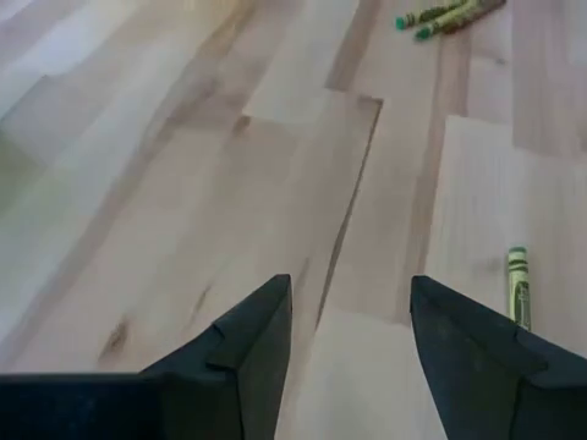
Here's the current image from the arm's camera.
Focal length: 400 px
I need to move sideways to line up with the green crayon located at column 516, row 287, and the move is 9 cm to the right.
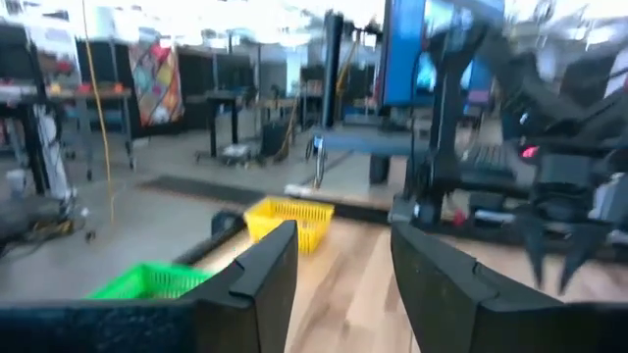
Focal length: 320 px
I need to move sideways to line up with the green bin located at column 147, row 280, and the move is 24 cm to the left.
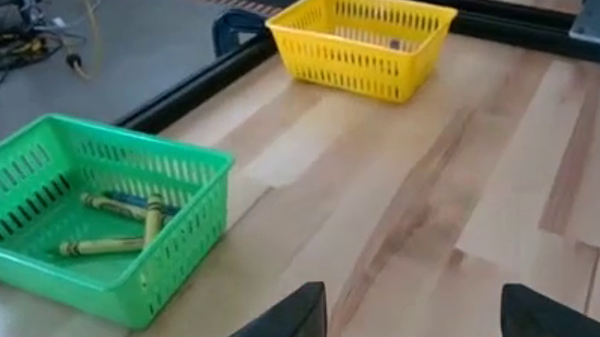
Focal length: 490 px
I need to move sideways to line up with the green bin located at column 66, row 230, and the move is 22 cm to the left.
